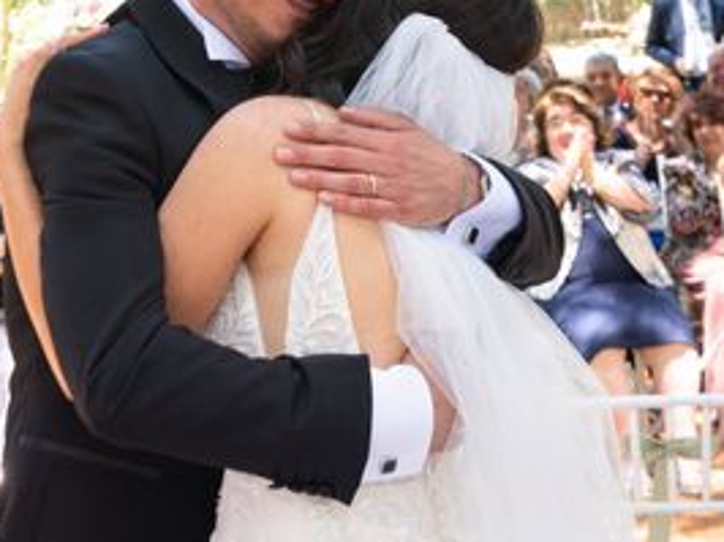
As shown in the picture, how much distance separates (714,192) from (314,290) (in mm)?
5739

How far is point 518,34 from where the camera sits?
207cm

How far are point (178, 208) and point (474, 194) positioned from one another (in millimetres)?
396

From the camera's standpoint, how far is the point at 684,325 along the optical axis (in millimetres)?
6498

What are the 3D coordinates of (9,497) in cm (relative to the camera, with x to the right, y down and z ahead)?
(-41, 26, 191)

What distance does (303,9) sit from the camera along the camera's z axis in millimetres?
2013

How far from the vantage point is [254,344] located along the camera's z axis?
186 centimetres

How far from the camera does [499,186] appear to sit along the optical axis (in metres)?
2.05

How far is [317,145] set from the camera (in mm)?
1808

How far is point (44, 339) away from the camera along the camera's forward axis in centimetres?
184

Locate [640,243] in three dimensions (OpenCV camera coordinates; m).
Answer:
(1.12, -0.11, 6.54)

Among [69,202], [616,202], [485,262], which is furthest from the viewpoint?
[616,202]

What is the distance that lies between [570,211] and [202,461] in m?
4.93

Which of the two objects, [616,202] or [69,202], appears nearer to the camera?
[69,202]

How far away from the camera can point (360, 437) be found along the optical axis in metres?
1.76

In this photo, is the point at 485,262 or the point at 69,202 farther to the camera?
the point at 485,262

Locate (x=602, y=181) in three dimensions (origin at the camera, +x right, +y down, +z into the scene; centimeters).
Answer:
(95, -36, 641)

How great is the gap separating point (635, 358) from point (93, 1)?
3.35m

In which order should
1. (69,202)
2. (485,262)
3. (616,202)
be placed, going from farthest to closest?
(616,202)
(485,262)
(69,202)

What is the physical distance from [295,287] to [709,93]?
5981 mm

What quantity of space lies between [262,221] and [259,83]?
0.94ft

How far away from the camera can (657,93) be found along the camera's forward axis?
781 cm
